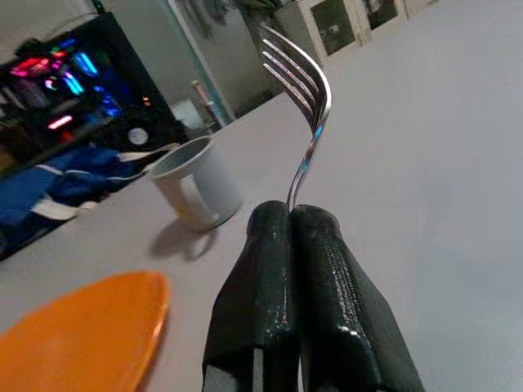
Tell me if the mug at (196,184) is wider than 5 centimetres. Yes
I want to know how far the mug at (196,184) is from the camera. 32.7 centimetres
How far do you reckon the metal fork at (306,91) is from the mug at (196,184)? 22.4 centimetres
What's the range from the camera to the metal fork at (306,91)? 12.0 centimetres
